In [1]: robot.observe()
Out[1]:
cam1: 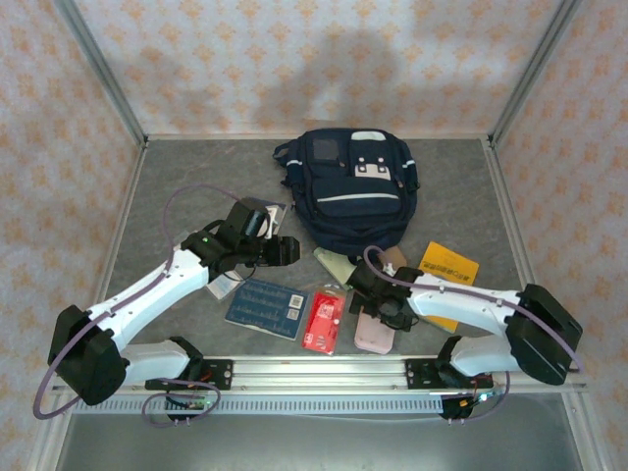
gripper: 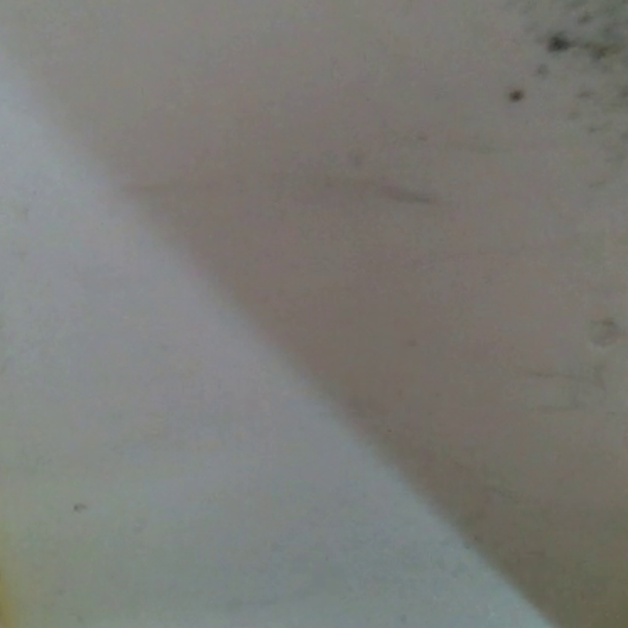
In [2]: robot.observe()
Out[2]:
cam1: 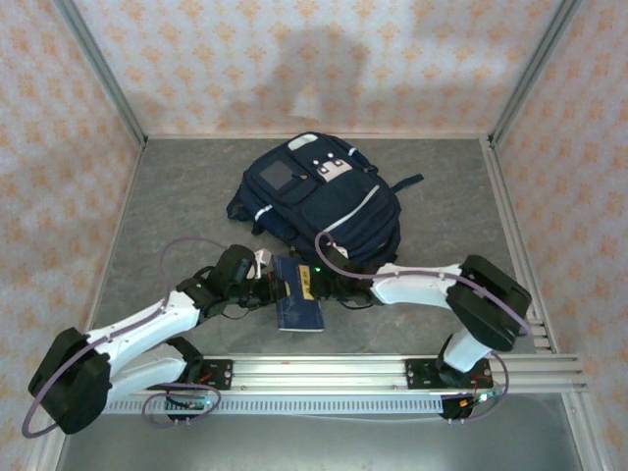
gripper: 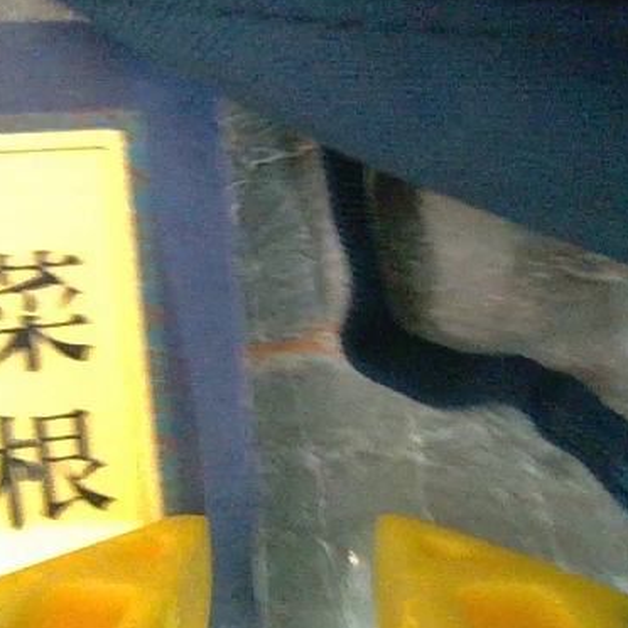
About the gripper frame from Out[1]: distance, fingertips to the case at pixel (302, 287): 4.3 cm
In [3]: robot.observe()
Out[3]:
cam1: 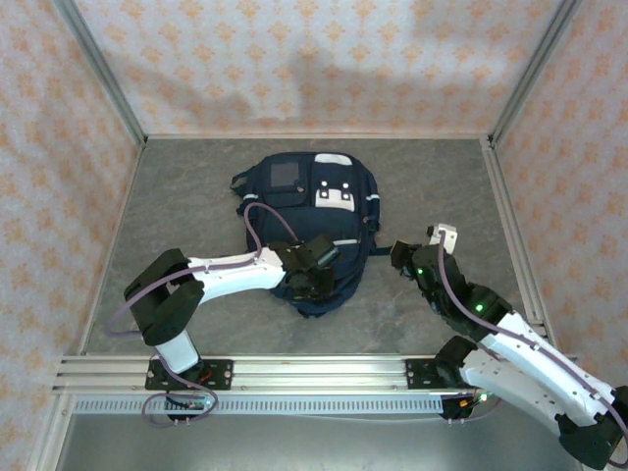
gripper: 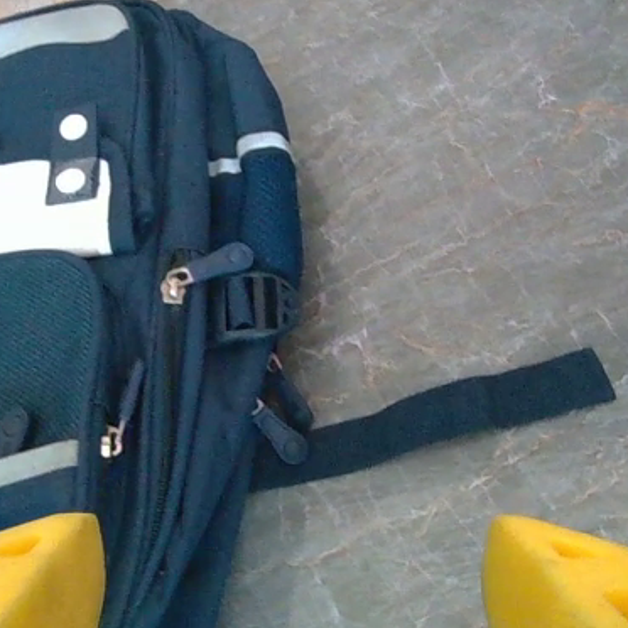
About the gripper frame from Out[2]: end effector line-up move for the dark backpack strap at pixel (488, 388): 2.8 cm right, 1.8 cm up
